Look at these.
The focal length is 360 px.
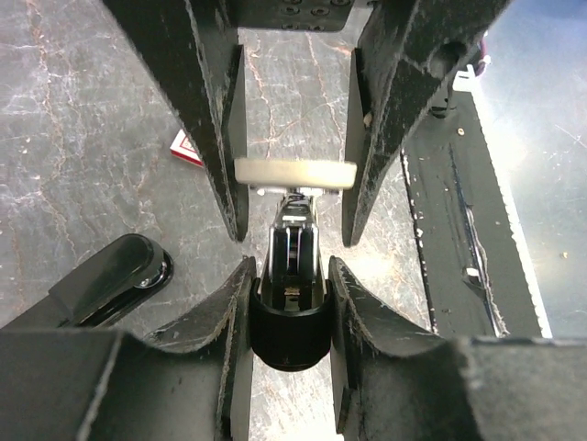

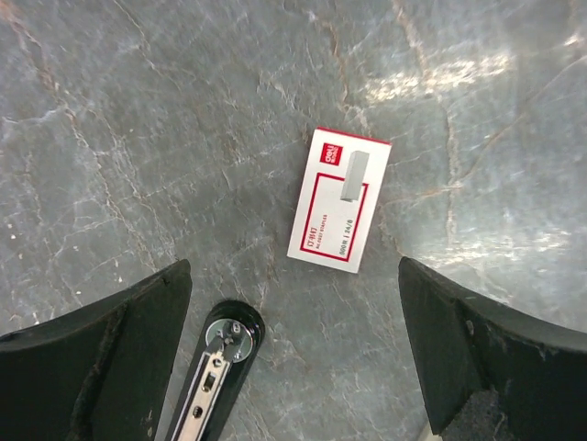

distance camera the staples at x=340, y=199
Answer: 18.6 cm
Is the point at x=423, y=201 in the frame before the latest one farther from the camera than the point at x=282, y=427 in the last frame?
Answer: yep
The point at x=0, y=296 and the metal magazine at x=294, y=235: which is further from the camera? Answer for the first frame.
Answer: the point at x=0, y=296
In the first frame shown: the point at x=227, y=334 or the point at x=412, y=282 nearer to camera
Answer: the point at x=227, y=334
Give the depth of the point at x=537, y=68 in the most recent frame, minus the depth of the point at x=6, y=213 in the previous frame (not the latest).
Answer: -10.0 cm
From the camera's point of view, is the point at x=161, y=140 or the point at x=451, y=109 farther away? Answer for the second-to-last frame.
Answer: the point at x=451, y=109
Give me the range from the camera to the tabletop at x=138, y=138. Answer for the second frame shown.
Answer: 20.6 cm
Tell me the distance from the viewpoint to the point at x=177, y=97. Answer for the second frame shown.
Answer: 19.7 cm
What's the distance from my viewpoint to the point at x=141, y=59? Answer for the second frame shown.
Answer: 19.6 cm
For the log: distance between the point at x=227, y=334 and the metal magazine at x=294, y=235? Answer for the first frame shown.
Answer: 4.1 cm
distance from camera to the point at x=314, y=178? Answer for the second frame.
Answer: 18.6 cm
